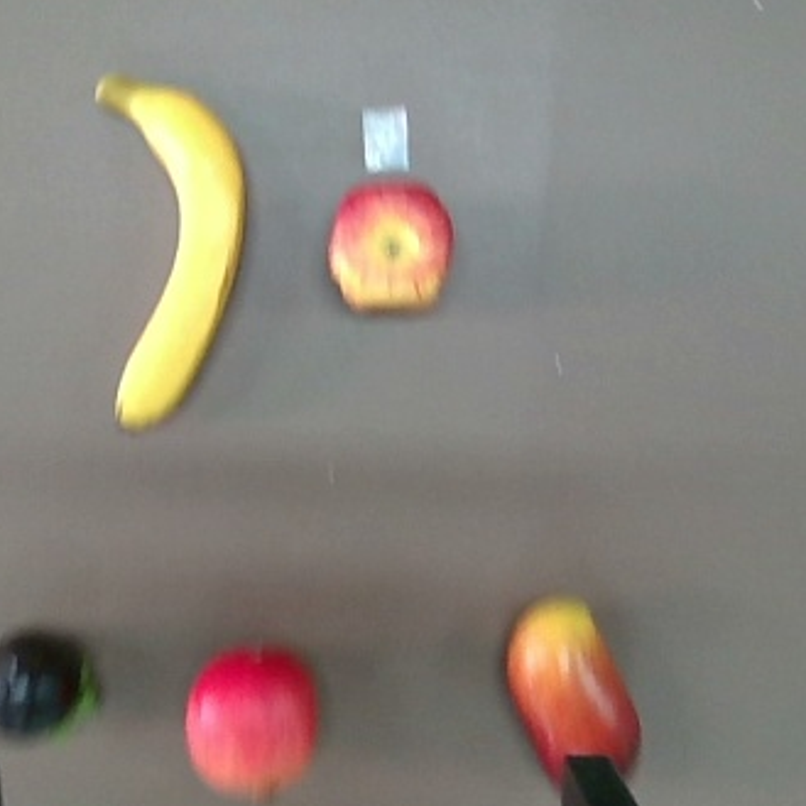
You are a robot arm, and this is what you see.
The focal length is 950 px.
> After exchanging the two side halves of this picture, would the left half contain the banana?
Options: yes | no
no
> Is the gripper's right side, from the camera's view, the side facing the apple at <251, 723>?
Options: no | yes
no
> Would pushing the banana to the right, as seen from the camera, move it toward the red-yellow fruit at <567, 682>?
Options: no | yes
yes
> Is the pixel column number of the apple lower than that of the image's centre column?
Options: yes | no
yes
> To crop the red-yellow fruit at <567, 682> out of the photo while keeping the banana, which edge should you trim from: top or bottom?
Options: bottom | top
bottom
